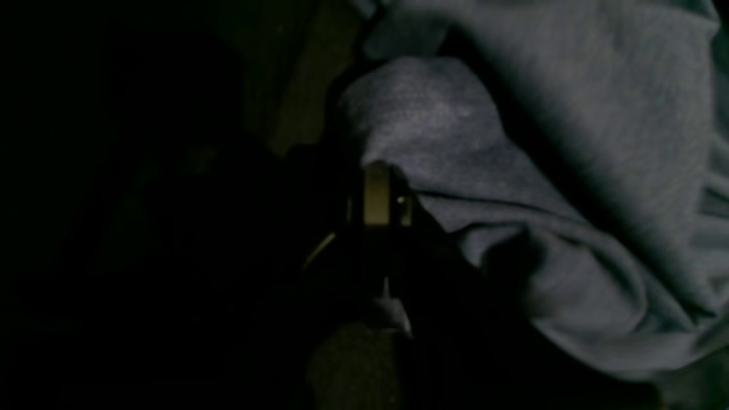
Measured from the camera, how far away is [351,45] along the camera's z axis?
0.410 feet

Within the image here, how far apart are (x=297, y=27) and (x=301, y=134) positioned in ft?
0.135

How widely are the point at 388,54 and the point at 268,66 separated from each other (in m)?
0.048

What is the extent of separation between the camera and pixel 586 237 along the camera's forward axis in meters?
0.141

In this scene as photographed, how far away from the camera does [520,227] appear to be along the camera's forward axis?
136 mm

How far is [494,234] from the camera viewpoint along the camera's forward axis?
0.134 meters

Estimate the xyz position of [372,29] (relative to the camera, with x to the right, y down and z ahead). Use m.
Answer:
(0.001, -0.073, 0.125)

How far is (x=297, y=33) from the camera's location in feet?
0.394

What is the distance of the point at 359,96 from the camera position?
0.109m

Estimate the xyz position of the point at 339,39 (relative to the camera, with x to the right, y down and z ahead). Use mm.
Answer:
(-12, -68, 124)

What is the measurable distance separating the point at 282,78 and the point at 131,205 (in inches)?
2.81

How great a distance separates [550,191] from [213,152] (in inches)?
5.65

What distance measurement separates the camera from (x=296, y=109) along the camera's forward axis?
0.396ft

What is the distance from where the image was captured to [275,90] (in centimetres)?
11.9

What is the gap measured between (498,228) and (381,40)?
0.303 ft

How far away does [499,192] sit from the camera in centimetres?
13.3

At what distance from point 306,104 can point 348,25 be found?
3.7cm

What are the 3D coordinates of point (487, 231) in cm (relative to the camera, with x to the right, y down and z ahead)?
(5.0, 1.0, 13.3)
